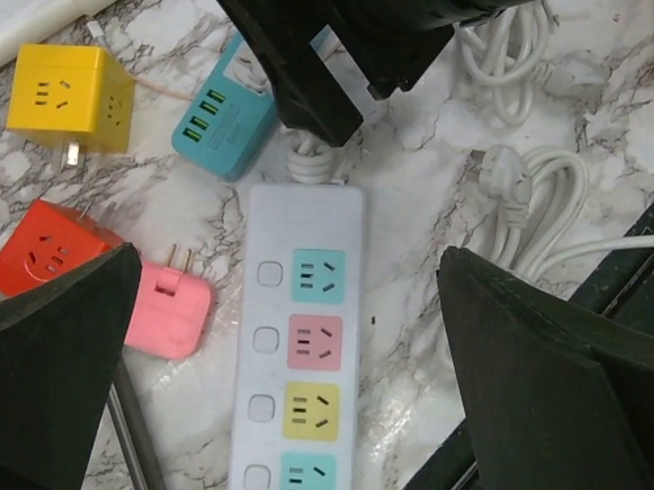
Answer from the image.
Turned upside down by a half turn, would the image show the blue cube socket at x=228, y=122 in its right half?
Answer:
yes
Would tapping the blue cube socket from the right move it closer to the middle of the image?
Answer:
no
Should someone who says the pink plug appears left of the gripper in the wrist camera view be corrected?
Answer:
no
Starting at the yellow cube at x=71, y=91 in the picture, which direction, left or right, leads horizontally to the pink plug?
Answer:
right
